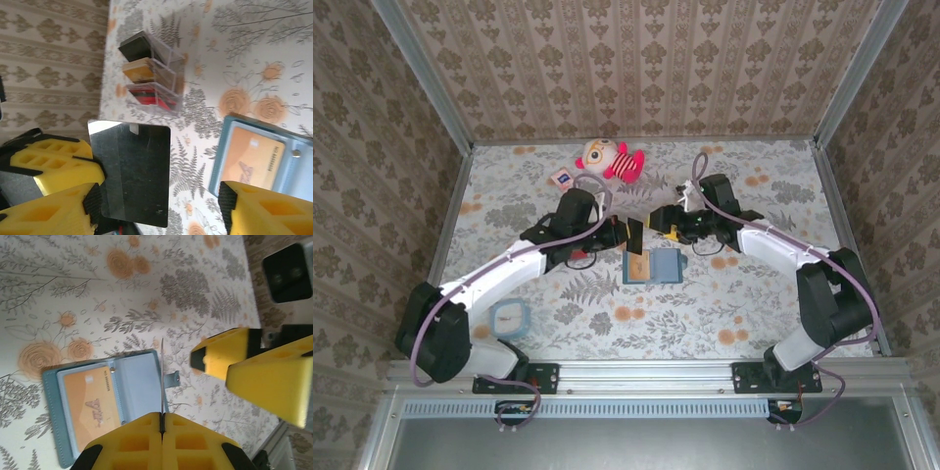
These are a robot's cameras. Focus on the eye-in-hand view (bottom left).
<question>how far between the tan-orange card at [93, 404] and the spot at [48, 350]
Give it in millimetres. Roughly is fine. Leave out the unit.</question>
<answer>77</answer>
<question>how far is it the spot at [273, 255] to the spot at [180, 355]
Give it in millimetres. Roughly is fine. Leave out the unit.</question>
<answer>211</answer>
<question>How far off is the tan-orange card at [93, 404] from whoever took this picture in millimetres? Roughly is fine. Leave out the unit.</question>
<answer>218</answer>
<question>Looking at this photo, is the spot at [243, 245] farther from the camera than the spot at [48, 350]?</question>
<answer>Yes</answer>
